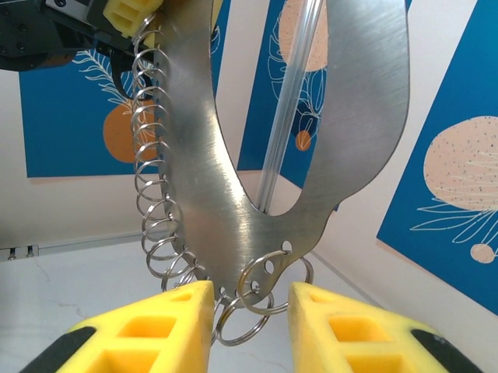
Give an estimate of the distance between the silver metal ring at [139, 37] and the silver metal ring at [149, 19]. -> Measured point to point, the silver metal ring at [139, 37] and the silver metal ring at [149, 19] are 1.1 cm apart.
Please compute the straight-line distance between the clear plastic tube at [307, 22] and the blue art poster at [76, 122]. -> The blue art poster at [76, 122] lies at a distance from the clear plastic tube at [307, 22] of about 63.0 cm.
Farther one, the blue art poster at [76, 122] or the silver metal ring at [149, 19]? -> Between the blue art poster at [76, 122] and the silver metal ring at [149, 19], the object deeper in the scene is the blue art poster.
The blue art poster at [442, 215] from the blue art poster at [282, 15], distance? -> The actual distance between the blue art poster at [442, 215] and the blue art poster at [282, 15] is close to 61.6 cm.
